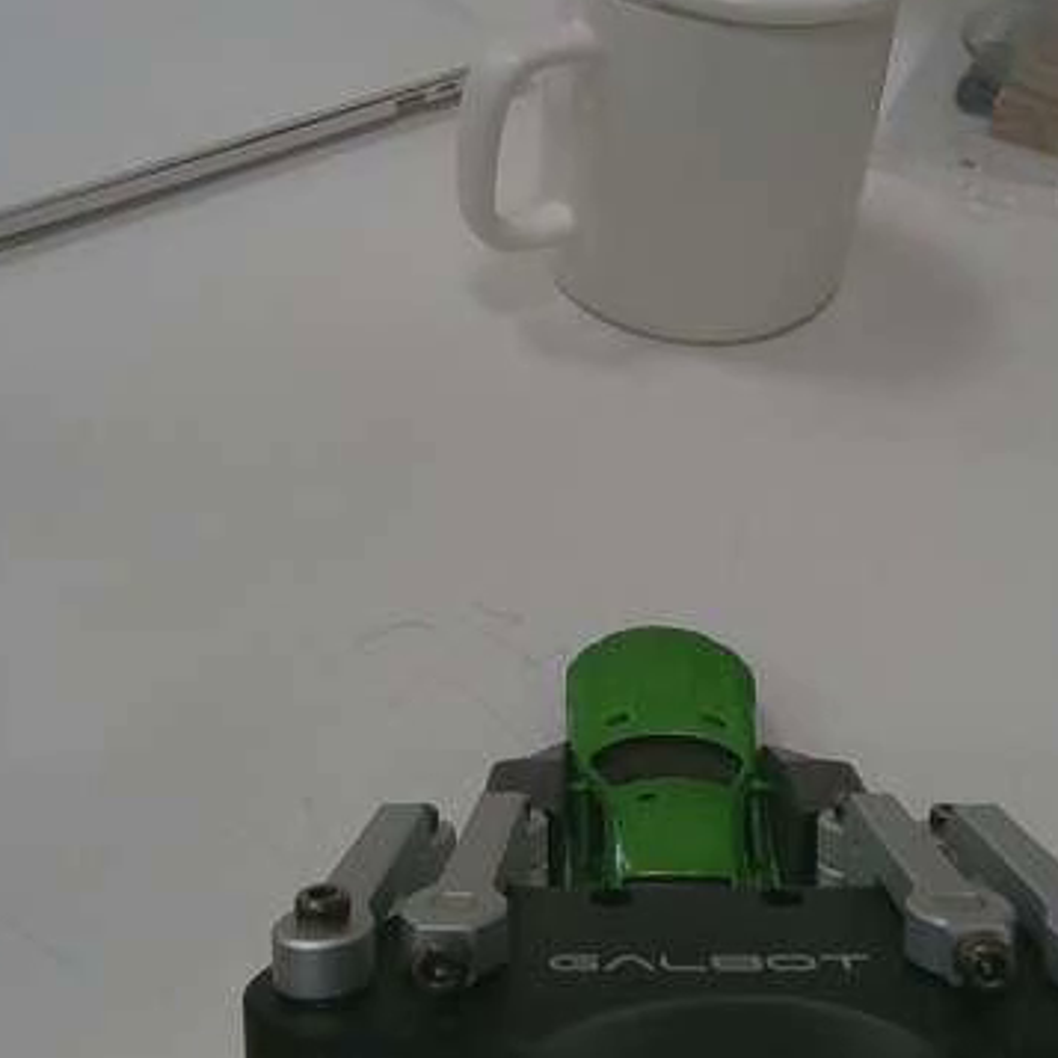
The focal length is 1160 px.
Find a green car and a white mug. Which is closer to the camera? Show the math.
Green car: at (668, 795), depth ≈ 19.0 cm
White mug: at (715, 69), depth ≈ 26.5 cm
Depths: 19.0 < 26.5
Answer: green car
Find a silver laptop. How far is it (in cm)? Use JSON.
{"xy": [22, 16], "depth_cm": 38.9}
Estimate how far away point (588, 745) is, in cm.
20.2
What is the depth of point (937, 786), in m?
0.23
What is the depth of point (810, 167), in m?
0.29
